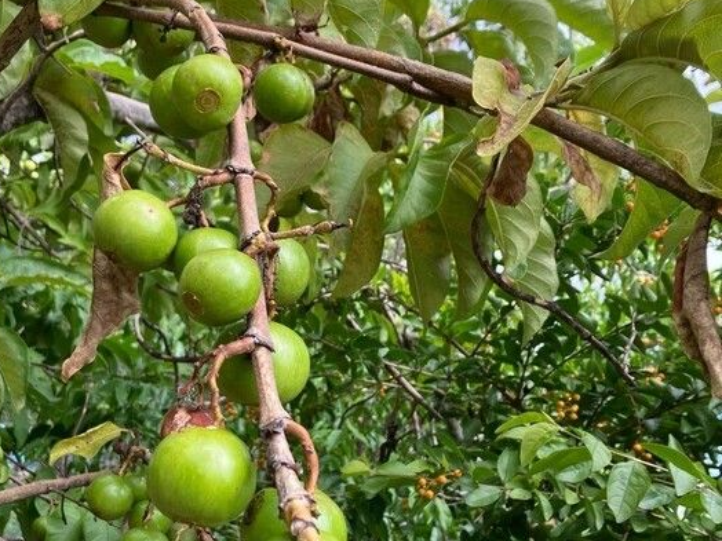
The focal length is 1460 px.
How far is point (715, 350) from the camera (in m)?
0.624
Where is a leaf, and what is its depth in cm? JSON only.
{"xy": [655, 112], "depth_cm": 65.3}
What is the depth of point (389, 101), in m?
0.951
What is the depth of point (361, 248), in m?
0.854
